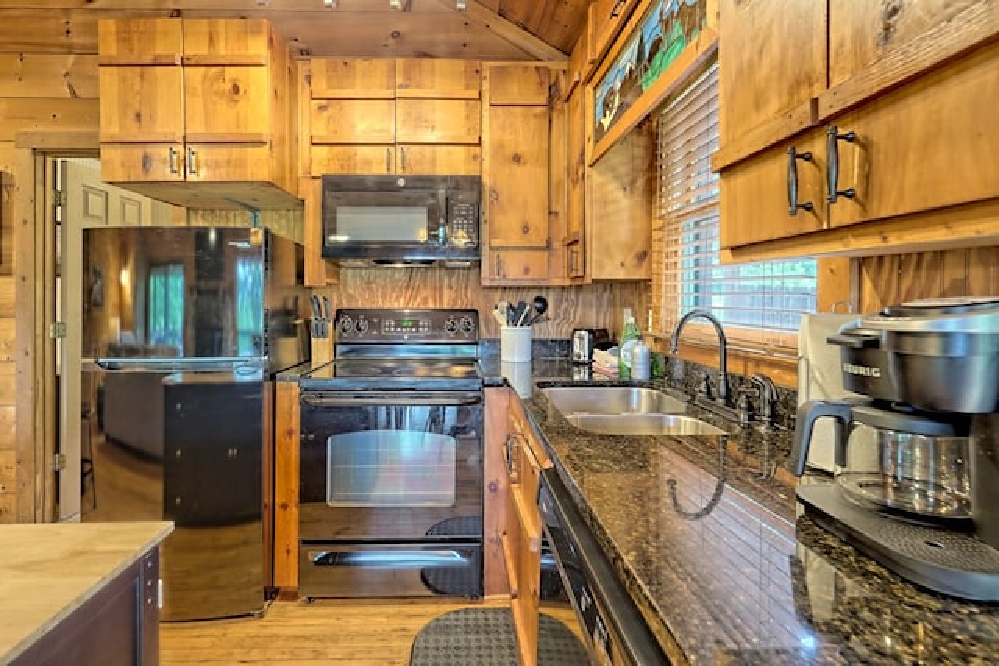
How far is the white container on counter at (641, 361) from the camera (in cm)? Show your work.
Edge pixels: (640, 340), (640, 381)
Actual span ≈ 16.0 cm
Span in pixels = 381 - 340 = 41 px
Focal length ≈ 580 px
Distance = focal length · actual span / span in pixels = 580 · 16.0 / 41 = 226.3 cm
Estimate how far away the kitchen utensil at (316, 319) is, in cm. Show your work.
Edge pixels: (315, 294), (317, 338)
Actual span ≈ 23.1 cm
Span in pixels = √((317 - 315)² + (338 - 294)²) = 44 px
Distance = focal length · actual span / span in pixels = 580 · 23.1 / 44 = 304.5 cm
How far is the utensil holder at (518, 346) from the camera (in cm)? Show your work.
Edge pixels: (516, 326), (516, 363)
Actual span ≈ 17.8 cm
Span in pixels = 363 - 326 = 37 px
Distance = focal length · actual span / span in pixels = 580 · 17.8 / 37 = 279.0 cm
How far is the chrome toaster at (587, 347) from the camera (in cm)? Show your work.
Edge pixels: (570, 344), (610, 344)
Actual span ≈ 20.7 cm
Span in pixels = 610 - 570 = 40 px
Distance = focal length · actual span / span in pixels = 580 · 20.7 / 40 = 300.1 cm
